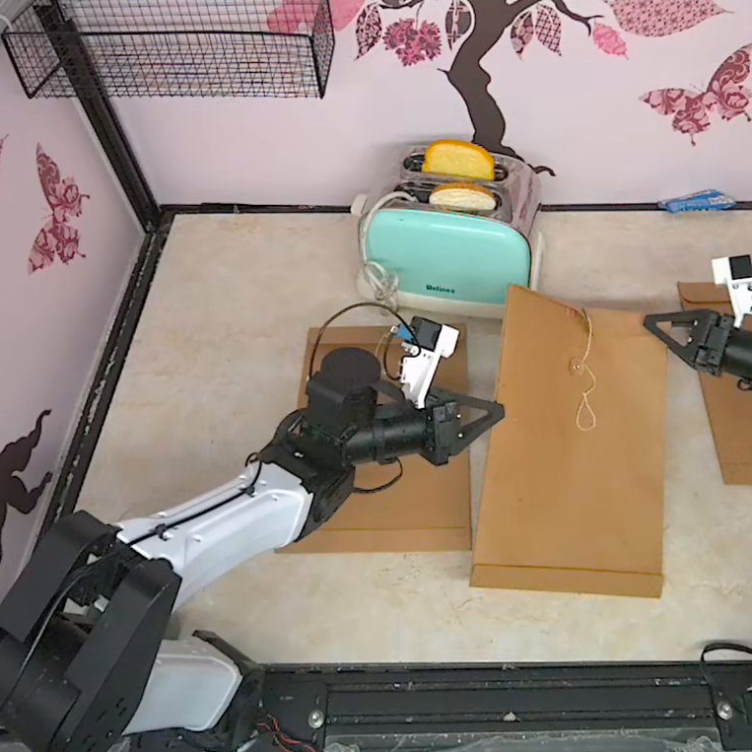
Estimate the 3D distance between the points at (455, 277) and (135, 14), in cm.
55.7
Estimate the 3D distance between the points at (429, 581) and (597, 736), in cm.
23.8
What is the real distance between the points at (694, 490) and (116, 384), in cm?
80.6
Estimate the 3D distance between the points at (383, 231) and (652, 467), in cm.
46.4
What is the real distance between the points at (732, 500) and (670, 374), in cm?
17.6
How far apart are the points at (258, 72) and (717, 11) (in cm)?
63.4
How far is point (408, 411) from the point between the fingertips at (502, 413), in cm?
11.8
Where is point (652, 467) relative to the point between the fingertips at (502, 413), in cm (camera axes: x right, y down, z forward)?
19.1, 8.3, 8.3
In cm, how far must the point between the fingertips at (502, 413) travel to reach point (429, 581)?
23.0
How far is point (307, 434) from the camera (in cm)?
68.5
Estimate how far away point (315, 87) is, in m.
0.87
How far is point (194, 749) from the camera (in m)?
0.69
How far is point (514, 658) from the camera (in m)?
0.80
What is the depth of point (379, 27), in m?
1.02
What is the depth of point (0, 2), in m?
0.83
